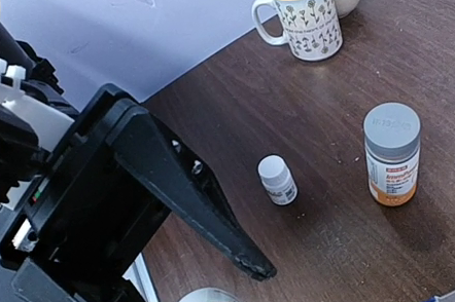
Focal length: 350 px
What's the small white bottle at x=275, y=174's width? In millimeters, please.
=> 31 millimeters.
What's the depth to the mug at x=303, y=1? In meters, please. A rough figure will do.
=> 0.43 meters.
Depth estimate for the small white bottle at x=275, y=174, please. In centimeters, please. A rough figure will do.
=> 36 centimeters.
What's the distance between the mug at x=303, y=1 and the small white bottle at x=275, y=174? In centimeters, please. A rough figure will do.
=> 25 centimeters.
